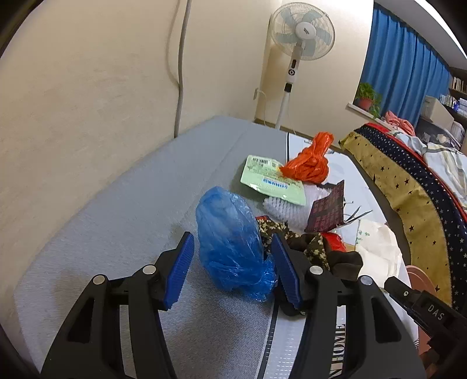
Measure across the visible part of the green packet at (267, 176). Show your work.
Real size ~ 9.7 cm
Opposite edges: (243, 168), (303, 188)
Apparent size = sqrt((303 - 243)**2 + (188 - 168)**2) = 63 px
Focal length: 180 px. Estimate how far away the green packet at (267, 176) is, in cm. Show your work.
Depth = focal length * real size / apparent size = 180 * 9.7 / 63 = 27.7 cm
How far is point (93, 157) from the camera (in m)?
0.169
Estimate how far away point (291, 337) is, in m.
0.112
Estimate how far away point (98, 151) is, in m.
0.173
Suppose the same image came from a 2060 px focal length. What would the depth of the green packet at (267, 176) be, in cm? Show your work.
Depth = focal length * real size / apparent size = 2060 * 9.7 / 63 = 317.2 cm
